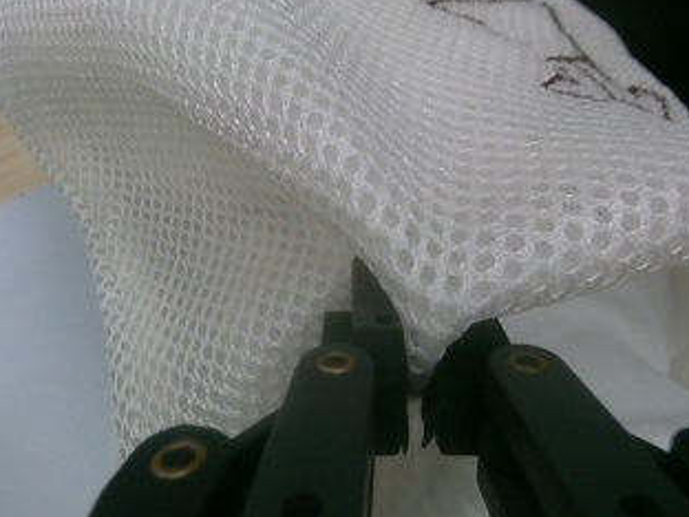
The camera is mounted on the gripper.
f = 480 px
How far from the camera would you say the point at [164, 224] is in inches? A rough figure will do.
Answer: The depth is 6 in.
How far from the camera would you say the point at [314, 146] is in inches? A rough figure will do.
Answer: The depth is 4 in.
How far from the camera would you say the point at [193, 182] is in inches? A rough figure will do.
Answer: The depth is 6 in.
